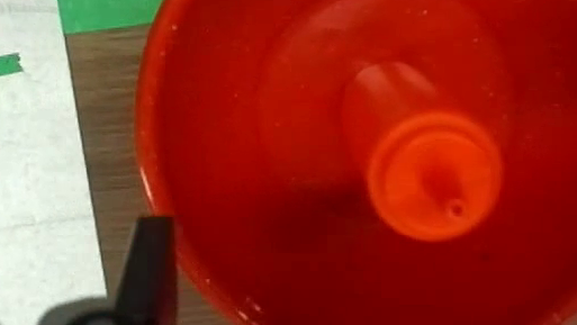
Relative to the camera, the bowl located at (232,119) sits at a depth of 290mm.
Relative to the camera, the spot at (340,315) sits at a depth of 278mm.
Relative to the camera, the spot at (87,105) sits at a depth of 306mm.
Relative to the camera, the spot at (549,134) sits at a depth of 278mm.
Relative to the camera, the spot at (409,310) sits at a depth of 280mm.
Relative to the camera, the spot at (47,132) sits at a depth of 1010mm.
